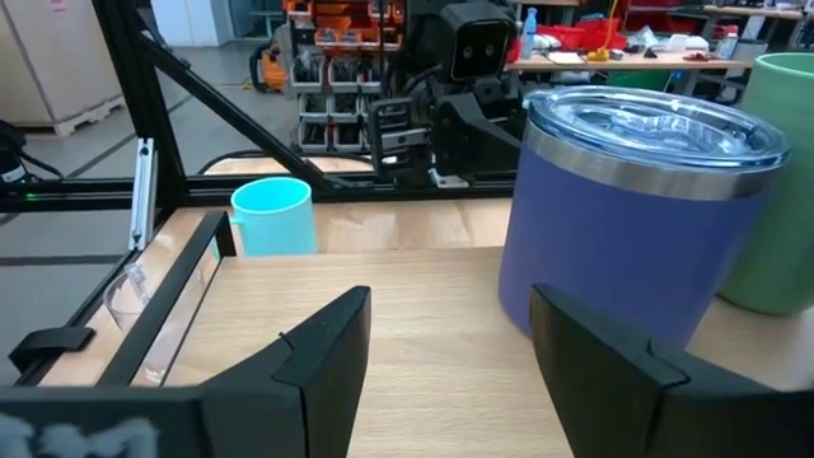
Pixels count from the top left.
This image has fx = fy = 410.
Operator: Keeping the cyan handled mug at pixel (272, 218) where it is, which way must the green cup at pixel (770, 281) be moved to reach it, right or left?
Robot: left
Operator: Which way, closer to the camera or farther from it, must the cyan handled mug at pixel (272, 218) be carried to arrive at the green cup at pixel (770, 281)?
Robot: closer
